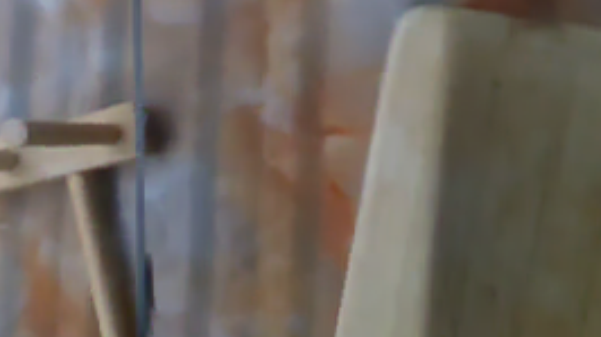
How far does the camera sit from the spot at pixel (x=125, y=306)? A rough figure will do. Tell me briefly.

Around 38 centimeters.

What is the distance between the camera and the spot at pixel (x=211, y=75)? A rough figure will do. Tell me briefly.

Looks like 38 centimeters.

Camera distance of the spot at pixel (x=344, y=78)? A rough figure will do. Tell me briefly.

38 centimeters or so.

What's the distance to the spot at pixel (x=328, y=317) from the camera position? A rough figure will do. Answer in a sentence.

I'd estimate 38 centimeters.

